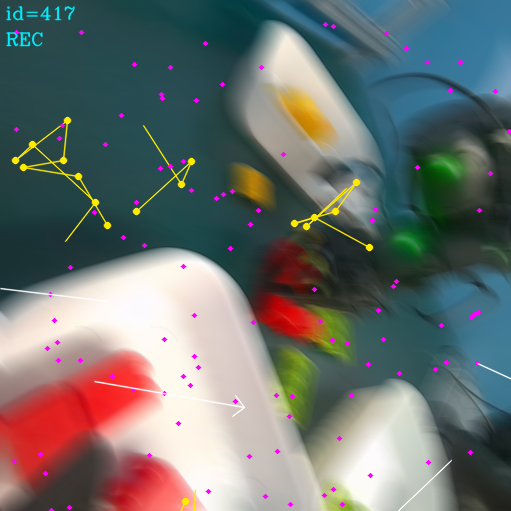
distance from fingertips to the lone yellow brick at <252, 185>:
30.1cm
